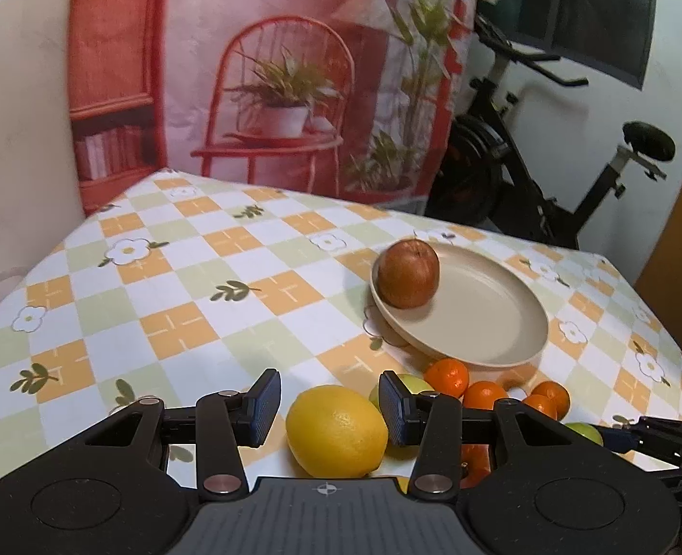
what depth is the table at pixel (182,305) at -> It's 304 mm away.
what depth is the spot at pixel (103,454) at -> It's 57 mm away.
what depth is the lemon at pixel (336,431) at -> It's 177 mm away.
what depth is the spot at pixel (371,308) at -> It's 344 mm away.
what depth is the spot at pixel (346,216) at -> It's 506 mm away.
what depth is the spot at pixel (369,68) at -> It's 930 mm away.
